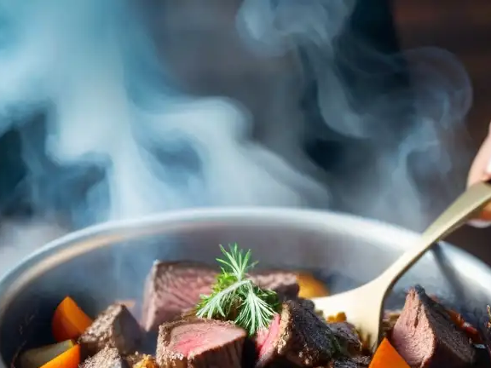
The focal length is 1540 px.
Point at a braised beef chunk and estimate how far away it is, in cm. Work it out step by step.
Location: (194, 284)
Opposite edges: (143, 295), (295, 276)
Apparent size = sqrt((295 - 143)^2 + (295 - 276)^2) = 153 px
Physical size ≈ 8.3 cm
Depth = focal length * physical size / apparent size = 1540 * 8.3 / 153 = 83.5 cm
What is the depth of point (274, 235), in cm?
87.1
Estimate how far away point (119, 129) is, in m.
1.168
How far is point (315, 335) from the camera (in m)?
0.769
